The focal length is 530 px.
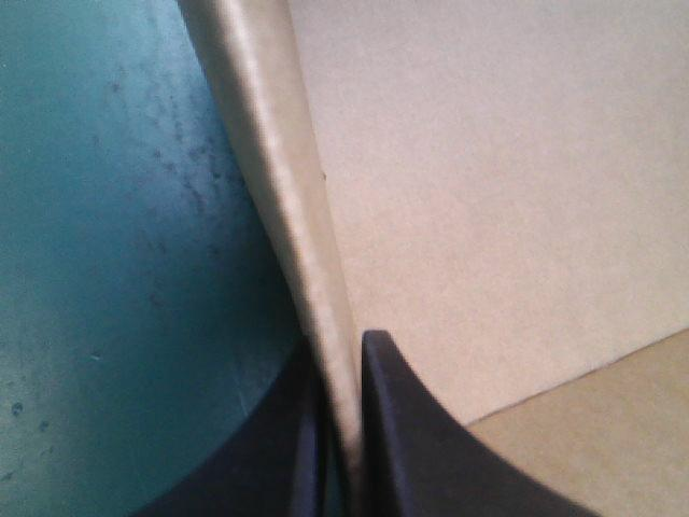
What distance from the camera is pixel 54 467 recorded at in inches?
7.02

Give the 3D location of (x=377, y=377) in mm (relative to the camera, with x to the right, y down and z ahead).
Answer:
(7, 26, 93)

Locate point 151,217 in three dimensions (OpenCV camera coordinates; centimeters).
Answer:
(-6.4, -0.5, 18.2)

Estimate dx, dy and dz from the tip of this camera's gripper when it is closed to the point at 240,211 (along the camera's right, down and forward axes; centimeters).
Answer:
(-3.7, -3.9, 6.8)

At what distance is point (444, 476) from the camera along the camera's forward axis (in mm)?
65

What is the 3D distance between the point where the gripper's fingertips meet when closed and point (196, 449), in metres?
0.095

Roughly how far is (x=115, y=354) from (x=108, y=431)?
2.6 cm

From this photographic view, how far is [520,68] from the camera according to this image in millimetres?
207

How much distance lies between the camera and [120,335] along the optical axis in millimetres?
180

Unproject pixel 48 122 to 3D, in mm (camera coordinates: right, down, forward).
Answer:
(-94, -36, 174)

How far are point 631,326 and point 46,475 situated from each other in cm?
23.6

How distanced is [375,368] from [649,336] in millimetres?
194

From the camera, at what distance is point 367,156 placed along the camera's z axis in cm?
19.6

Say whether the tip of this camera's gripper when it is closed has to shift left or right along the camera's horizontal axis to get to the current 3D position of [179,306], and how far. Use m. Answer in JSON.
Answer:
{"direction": "left", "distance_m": 0.057}

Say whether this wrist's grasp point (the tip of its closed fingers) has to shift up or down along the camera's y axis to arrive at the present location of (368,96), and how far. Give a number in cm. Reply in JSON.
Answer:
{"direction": "up", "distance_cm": 8.1}

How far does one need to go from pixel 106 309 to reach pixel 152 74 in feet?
0.264

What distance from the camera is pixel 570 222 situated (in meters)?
0.226

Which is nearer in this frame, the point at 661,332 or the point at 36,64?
the point at 36,64

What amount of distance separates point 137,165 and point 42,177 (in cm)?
2.9

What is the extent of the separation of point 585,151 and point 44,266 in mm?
207

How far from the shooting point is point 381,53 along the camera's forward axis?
0.628 feet

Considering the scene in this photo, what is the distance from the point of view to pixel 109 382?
0.180m

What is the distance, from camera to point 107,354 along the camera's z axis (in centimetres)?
18.0
